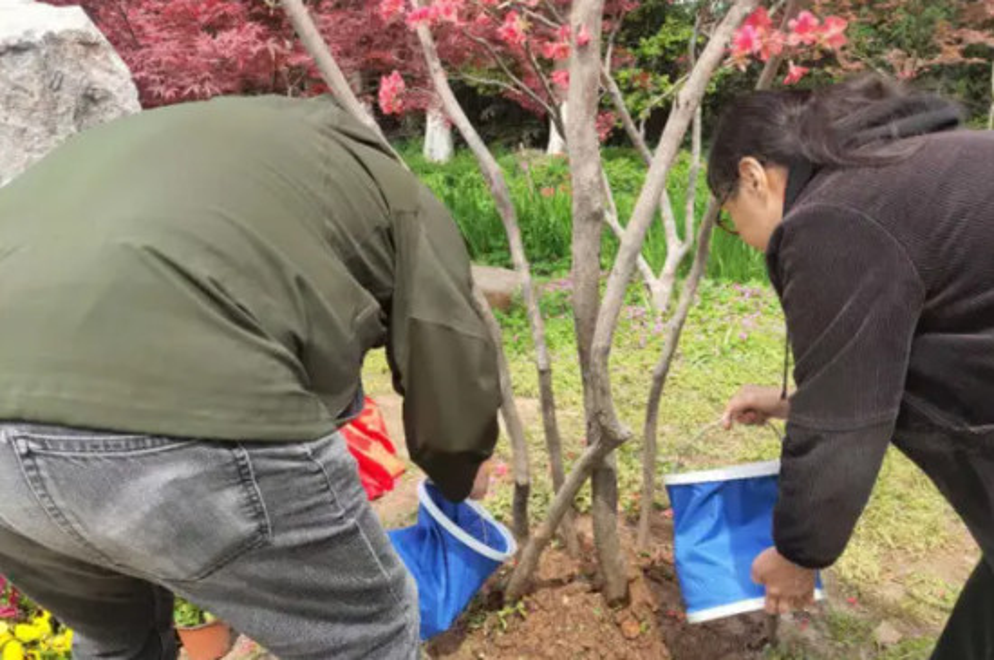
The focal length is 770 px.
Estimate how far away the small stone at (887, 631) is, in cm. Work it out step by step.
Endpoints: (877, 624), (898, 643)
Real size: about 7.5 cm
Size in the image = sqrt((898 - 877)^2 + (643 - 624)^2) = 28 px
Distance = focal length * real size / size in the image = 770 * 7.5 / 28 = 206.2 cm
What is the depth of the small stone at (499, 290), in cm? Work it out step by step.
Endpoints: (475, 286), (521, 286)
Real size: about 27.6 cm
Size in the image = 521 - 475 = 46 px
Distance = focal length * real size / size in the image = 770 * 27.6 / 46 = 462.0 cm
